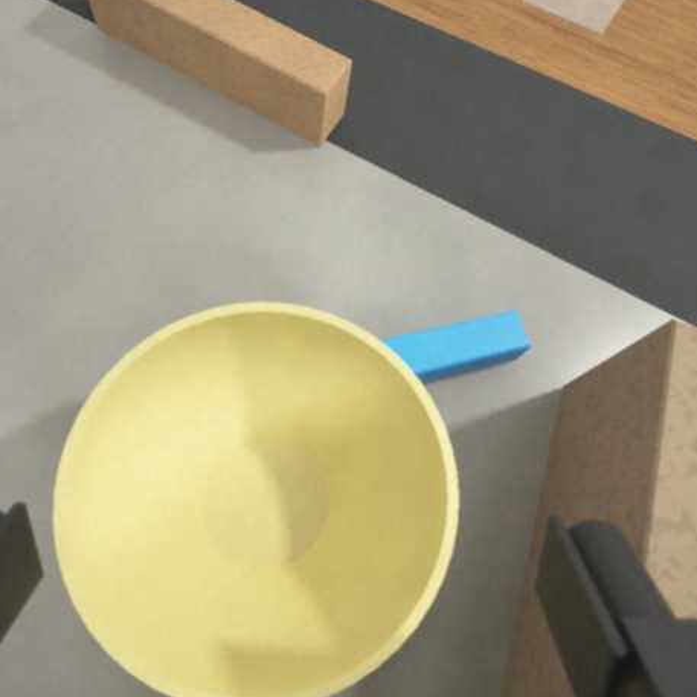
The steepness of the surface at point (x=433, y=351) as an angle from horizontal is 0 deg.
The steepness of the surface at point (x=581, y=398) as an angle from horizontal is 90 deg.
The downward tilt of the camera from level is 68 deg.
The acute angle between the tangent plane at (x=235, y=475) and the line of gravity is 90 deg.
